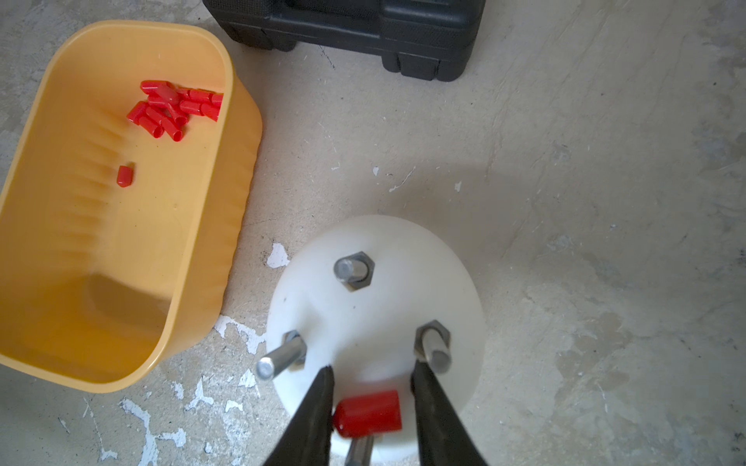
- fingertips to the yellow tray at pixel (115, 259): 28.6 centimetres
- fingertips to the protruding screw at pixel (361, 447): 1.8 centimetres
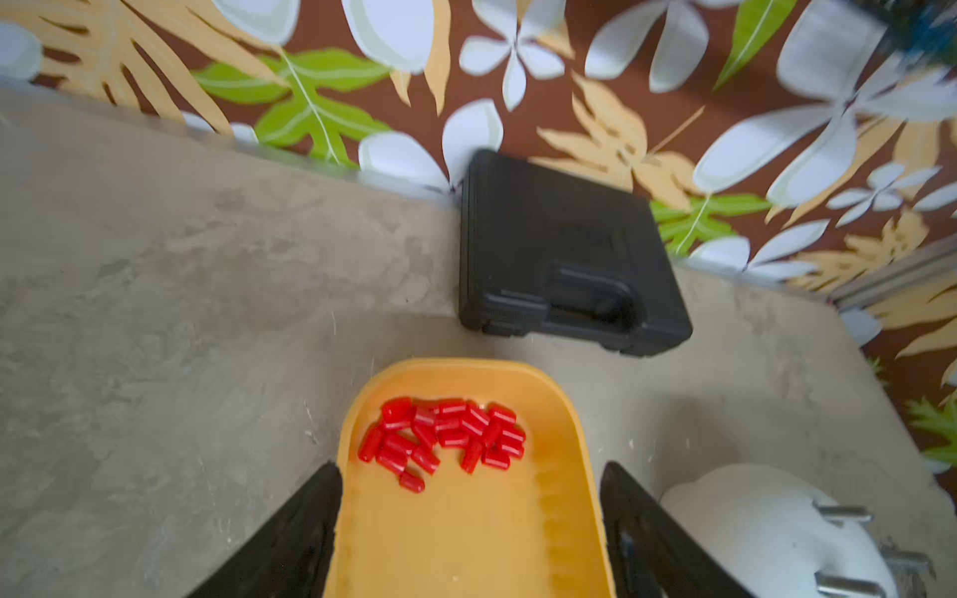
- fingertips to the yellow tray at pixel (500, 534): 19.5 centimetres
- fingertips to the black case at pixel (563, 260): 24.9 centimetres
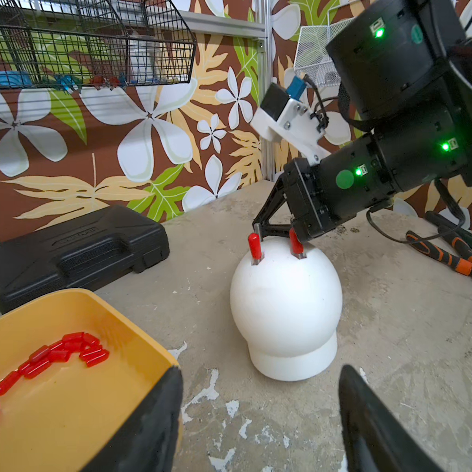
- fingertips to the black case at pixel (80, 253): 42.4 centimetres
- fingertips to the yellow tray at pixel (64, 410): 28.4 centimetres
